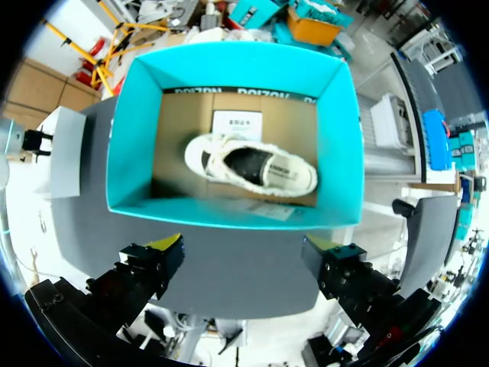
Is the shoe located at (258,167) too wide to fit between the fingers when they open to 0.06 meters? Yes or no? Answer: Yes
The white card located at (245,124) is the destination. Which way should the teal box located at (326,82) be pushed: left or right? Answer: Left
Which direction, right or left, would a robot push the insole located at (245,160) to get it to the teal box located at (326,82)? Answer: Right
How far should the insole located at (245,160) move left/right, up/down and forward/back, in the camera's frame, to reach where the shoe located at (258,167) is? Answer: Right 0.021 meters, down 0.012 meters, back 0.009 meters
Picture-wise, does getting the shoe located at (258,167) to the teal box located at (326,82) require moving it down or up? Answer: Up
